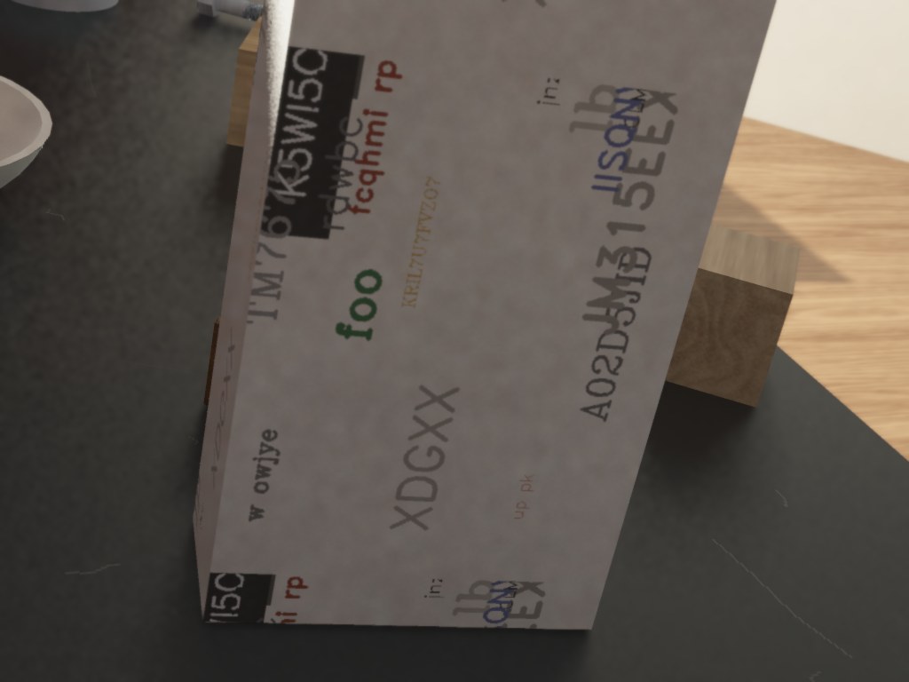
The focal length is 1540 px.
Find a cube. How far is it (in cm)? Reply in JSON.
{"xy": [734, 314], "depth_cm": 44.9}
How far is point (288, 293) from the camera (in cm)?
28.9
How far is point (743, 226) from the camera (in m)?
2.488
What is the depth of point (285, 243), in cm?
28.4
